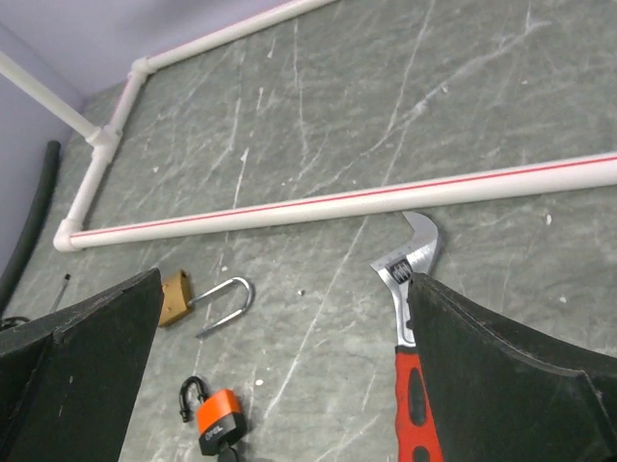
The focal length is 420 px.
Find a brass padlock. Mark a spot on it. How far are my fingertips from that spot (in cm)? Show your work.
Where the fingertips would meet: pixel (282, 281), depth ≈ 14.9 cm
Brass padlock: pixel (175, 284), depth ≈ 49.0 cm
Ahead = object depth − fingertip depth = 49.0 − 14.9 = 34.1 cm
Right of the fingertips ≈ -13.8 cm
Down from the fingertips ≈ 4.6 cm
Distance = √(ahead² + right² + down²) = √(34.1² + (-13.8)² + 4.6²) = 37.1 cm
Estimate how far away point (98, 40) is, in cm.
80.6
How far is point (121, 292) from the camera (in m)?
0.12
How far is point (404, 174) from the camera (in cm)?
42.5
